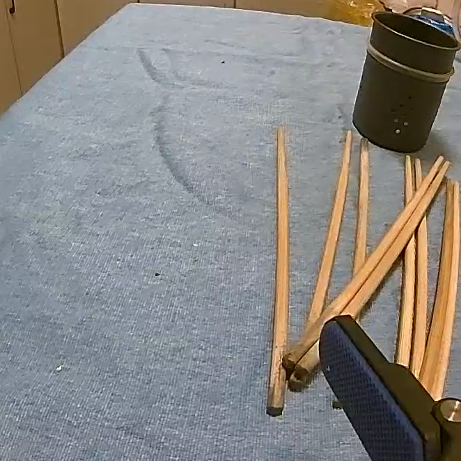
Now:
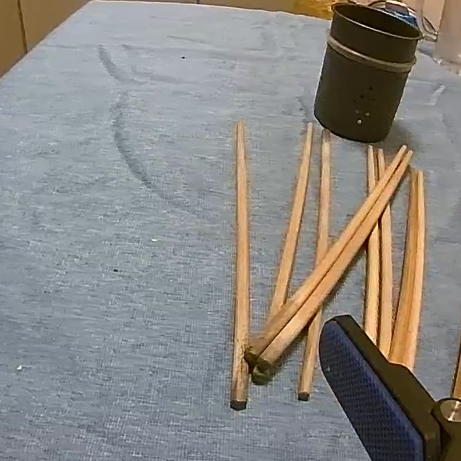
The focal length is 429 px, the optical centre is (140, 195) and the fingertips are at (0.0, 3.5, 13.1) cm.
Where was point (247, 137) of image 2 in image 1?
[287, 144]
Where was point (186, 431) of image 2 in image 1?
[223, 435]
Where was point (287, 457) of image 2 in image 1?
out of view
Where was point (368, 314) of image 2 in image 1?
[403, 324]
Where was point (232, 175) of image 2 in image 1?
[272, 182]
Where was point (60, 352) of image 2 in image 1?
[100, 353]
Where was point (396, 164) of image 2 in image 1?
[433, 175]
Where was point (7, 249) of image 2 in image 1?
[48, 250]
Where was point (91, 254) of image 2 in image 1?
[133, 257]
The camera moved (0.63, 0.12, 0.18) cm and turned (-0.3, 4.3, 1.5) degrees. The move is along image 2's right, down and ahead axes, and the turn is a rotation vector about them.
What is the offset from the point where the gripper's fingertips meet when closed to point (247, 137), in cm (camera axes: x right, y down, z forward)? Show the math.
Match in image 1: (287, 144)
Lens distortion: small
Corrected for the turn = (287, 144) rotated by (0.3, -4.3, -1.5) degrees = (251, 140)
Parallax in x = 251 - 247 = 4 px, too small to triangulate
Depth by eye ~ 33.2 cm
Right of the camera ~ 8.5 cm
Down from the camera ~ -4.6 cm
Offset = (right, down, depth) - fingertips = (8.5, -4.6, 33.2) - (0.0, 3.5, 13.1) = (8.5, -8.1, 20.1) cm
Is that point where the fingertips would close? no
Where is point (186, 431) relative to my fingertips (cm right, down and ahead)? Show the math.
Match in image 1: (223, 435)
Lens distortion: too large to triangulate
Depth by eye ~ 15.6 cm
Right of the camera ~ 1.9 cm
Down from the camera ~ 9.6 cm
Offset = (right, down, depth) - fingertips = (1.9, 9.6, 15.6) - (0.0, 3.5, 13.1) = (1.9, 6.1, 2.5) cm
Is that point where the fingertips would close? no
